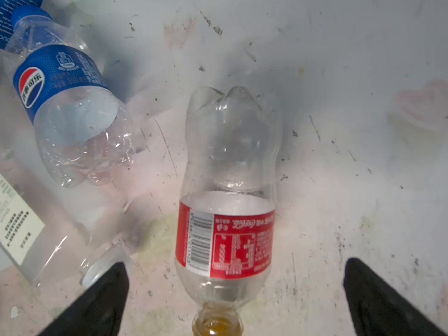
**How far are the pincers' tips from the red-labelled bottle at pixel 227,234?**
Approximately 0.029 m.

